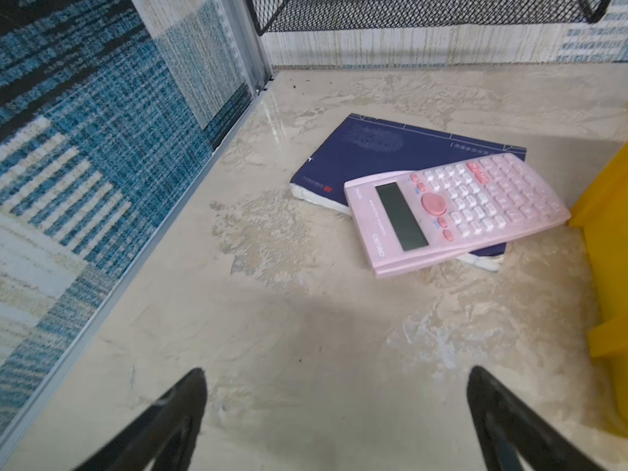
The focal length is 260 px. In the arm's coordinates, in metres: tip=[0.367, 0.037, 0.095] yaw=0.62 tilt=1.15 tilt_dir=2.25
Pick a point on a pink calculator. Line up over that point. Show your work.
Pink calculator: at (430, 214)
Spot straight below the gripper: (350, 410)
Offset right in the picture: about 0.066 m
Offset up in the picture: about 0.110 m
Picture right, in the arm's axes = (cos(yaw), sin(yaw)) = (cos(0.62), sin(0.62)) = (0.814, 0.581)
Picture up, in the arm's axes = (-sin(yaw), cos(yaw)) = (-0.581, 0.814)
Move = offset right * picture right + offset up * picture up = 0.066 * (0.814, 0.581) + 0.110 * (-0.581, 0.814) = (-0.010, 0.128) m
Target = tip + move = (0.367, 0.037) + (-0.010, 0.128) = (0.357, 0.165) m
Distance to move = sqrt((-0.010)^2 + 0.128^2) = 0.128 m
Already lined up (within 0.02 m)? 0.128 >= 0.02, so no
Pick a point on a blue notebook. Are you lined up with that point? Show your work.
Blue notebook: at (369, 146)
Spot straight below the gripper: (350, 410)
Offset right in the picture: about 0.031 m
Offset up in the picture: about 0.217 m
Picture right, in the arm's axes = (cos(yaw), sin(yaw)) = (cos(0.62), sin(0.62)) = (0.814, 0.581)
Picture up, in the arm's axes = (-sin(yaw), cos(yaw)) = (-0.581, 0.814)
Move = offset right * picture right + offset up * picture up = 0.031 * (0.814, 0.581) + 0.217 * (-0.581, 0.814) = (-0.101, 0.195) m
Target = tip + move = (0.367, 0.037) + (-0.101, 0.195) = (0.266, 0.232) m
Distance to move = sqrt((-0.101)^2 + 0.195^2) = 0.220 m
Lined up (within 0.02 m)? 0.220 >= 0.02, so no
